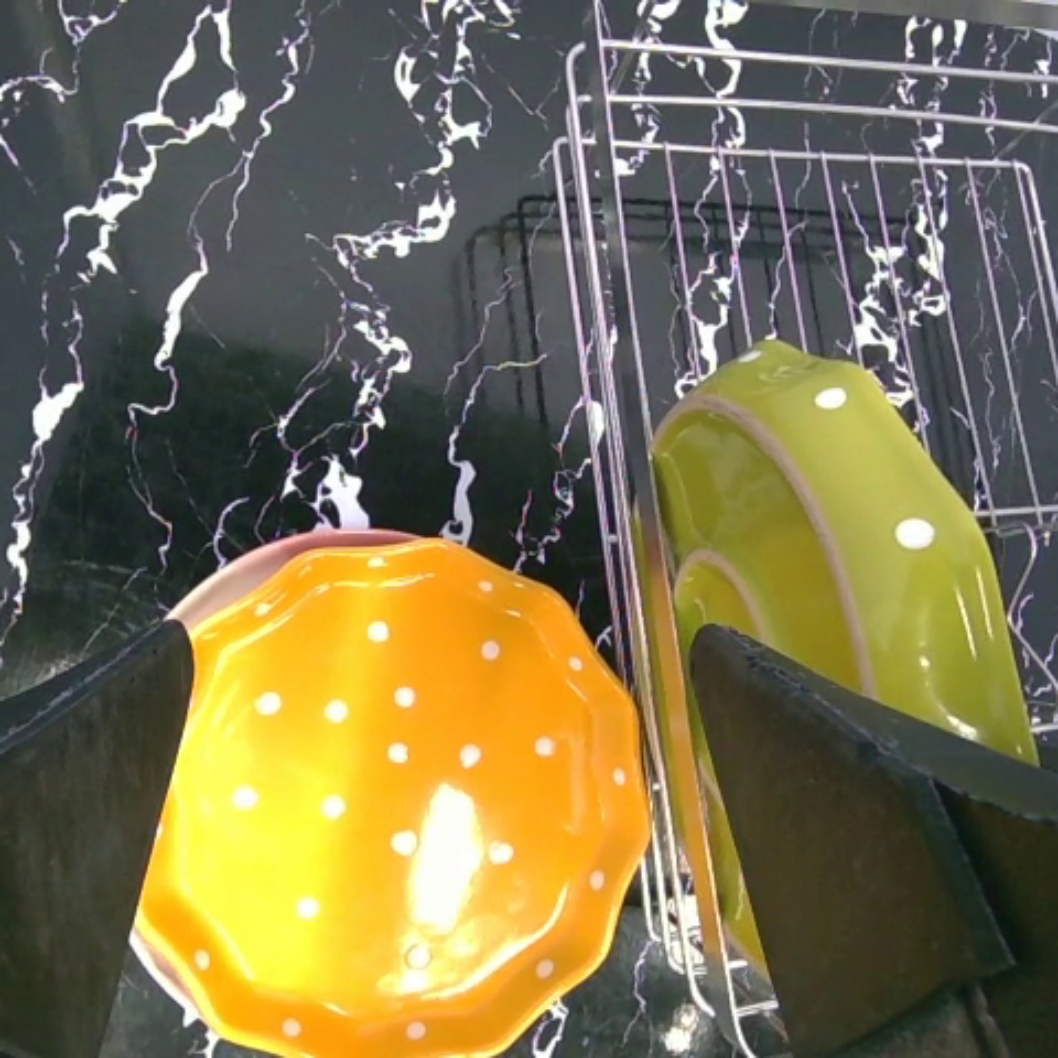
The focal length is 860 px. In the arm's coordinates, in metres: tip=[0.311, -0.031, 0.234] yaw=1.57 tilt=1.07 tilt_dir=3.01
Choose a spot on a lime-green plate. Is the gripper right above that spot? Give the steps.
Lime-green plate: at (821, 538)
Spot straight below the gripper: (330, 675)
Error right in the image ≈ 0.087 m
Error up in the image ≈ 0.028 m
Image right, in the arm's axes = (cos(yaw), sin(yaw)) = (cos(1.57), sin(1.57)) = (0.001, 1.000)
Image up, in the arm's axes = (-sin(yaw), cos(yaw)) = (-1.000, 0.001)
Move = error right * image right + error up * image up = 0.087 * (0.001, 1.000) + 0.028 * (-1.000, 0.001) = (-0.028, 0.087) m
Goal = tip + move = (0.311, -0.031) + (-0.028, 0.087) = (0.283, 0.056) m
Distance to move = sqrt((-0.028)^2 + 0.087^2) = 0.091 m
Lined up (within 0.02 m)? 0.091 >= 0.02, so no
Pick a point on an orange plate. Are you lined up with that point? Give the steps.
Orange plate: at (404, 832)
Spot straight below the gripper: (330, 675)
Error right in the image ≈ 0.031 m
Error up in the image ≈ -0.058 m
Image right, in the arm's axes = (cos(yaw), sin(yaw)) = (cos(1.57), sin(1.57)) = (0.001, 1.000)
Image up, in the arm's axes = (-sin(yaw), cos(yaw)) = (-1.000, 0.001)
Move = error right * image right + error up * image up = 0.031 * (0.001, 1.000) + (-0.058) * (-1.000, 0.001) = (0.058, 0.031) m
Goal = tip + move = (0.311, -0.031) + (0.058, 0.031) = (0.369, 0.000) m
Distance to move = sqrt(0.058^2 + 0.031^2) = 0.066 m
Lined up (within 0.02 m)? 0.066 >= 0.02, so no
